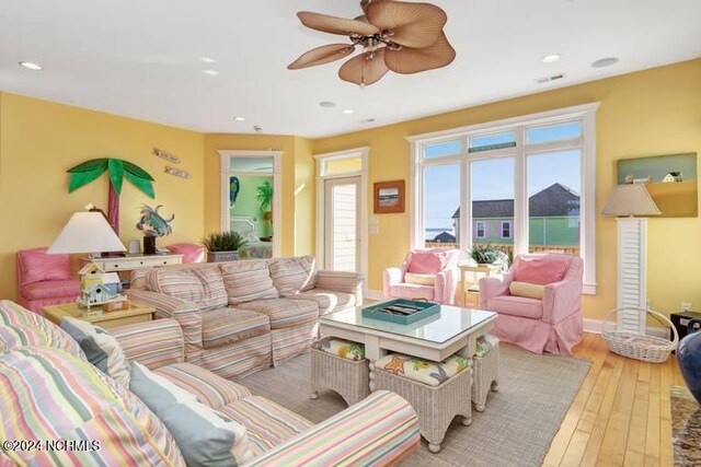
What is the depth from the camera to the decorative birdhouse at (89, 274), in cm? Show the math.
Edge pixels: (90, 262), (90, 288)
Actual size parallel to the image plane ≈ 17.0 cm
Apparent size = 288 - 262 = 26 px
Focal length ≈ 360 px
Distance = focal length * actual size / apparent size = 360 * 17.0 / 26 = 235.4 cm
